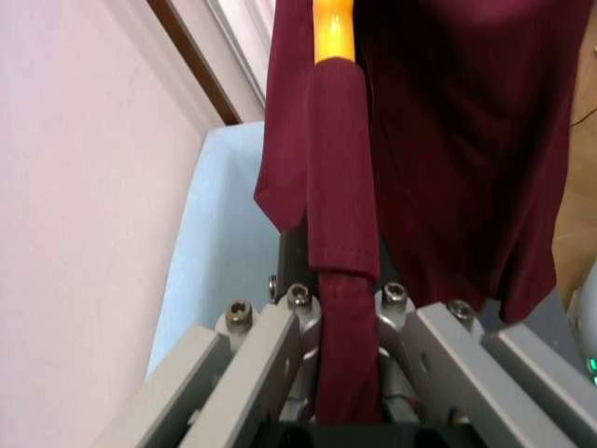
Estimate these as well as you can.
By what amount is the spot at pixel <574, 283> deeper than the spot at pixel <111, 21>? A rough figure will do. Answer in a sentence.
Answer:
With the spot at pixel <111, 21> set to zero depth, the spot at pixel <574, 283> sits at 244 mm.
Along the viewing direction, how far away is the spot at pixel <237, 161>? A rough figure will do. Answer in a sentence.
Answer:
The camera is separated from the spot at pixel <237, 161> by 796 mm.
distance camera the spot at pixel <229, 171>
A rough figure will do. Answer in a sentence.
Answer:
The z-distance from the camera to the spot at pixel <229, 171> is 771 mm.
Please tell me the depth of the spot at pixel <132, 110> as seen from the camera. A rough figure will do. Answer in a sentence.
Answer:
The spot at pixel <132, 110> sits 691 mm from the camera.
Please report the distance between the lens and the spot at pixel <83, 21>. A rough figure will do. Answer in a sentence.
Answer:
The range from the camera to the spot at pixel <83, 21> is 614 mm.
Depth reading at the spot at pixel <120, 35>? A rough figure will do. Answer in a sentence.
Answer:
Along the camera's viewing axis, the spot at pixel <120, 35> is 705 mm out.
